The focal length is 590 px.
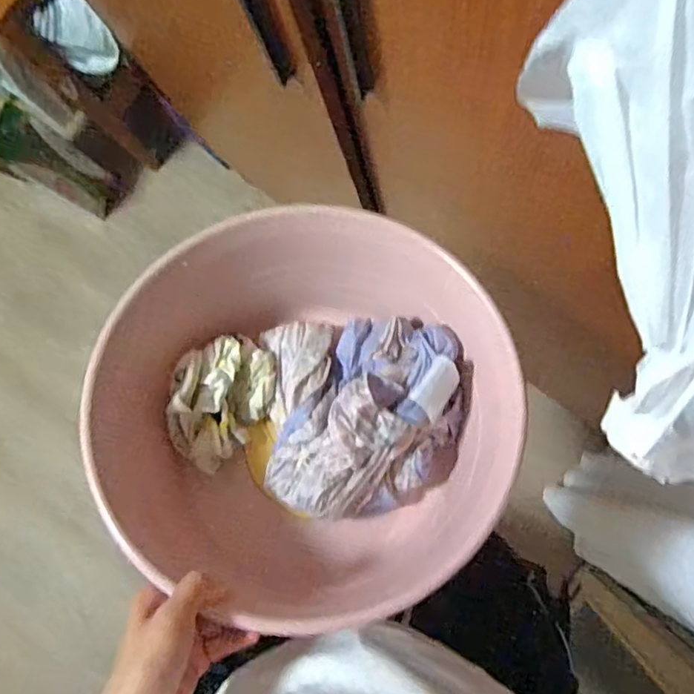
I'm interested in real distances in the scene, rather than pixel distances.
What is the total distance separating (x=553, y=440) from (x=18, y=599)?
193.6 cm

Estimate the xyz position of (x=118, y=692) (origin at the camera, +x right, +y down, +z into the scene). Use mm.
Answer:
(-141, 214, 360)

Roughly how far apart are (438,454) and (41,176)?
1.318 m

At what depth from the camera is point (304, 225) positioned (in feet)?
1.798

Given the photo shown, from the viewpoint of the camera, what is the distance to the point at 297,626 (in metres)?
0.414

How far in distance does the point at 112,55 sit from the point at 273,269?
0.870m

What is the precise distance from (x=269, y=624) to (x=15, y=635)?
7.142 feet

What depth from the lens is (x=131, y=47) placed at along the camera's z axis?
1.317 metres

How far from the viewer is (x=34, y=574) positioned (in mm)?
2112

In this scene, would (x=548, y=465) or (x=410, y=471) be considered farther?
(x=548, y=465)

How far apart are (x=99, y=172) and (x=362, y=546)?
1323mm

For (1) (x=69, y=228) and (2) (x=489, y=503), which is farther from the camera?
(1) (x=69, y=228)

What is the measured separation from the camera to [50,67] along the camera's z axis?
48.22 inches

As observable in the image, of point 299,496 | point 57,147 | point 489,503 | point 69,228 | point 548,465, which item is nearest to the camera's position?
point 489,503

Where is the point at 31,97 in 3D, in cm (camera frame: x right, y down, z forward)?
(-62.5, -49.2, 125.9)

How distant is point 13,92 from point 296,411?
1076mm

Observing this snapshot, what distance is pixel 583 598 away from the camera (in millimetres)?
1170

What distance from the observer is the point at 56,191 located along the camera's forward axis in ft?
5.025

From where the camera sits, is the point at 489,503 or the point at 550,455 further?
the point at 550,455

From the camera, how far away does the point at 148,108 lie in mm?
1434

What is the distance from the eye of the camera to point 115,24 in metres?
1.271

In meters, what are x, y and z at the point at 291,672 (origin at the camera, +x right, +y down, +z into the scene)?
(-0.041, 0.243, 0.427)

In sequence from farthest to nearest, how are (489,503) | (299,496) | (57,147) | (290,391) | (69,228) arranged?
(69,228) → (57,147) → (290,391) → (299,496) → (489,503)
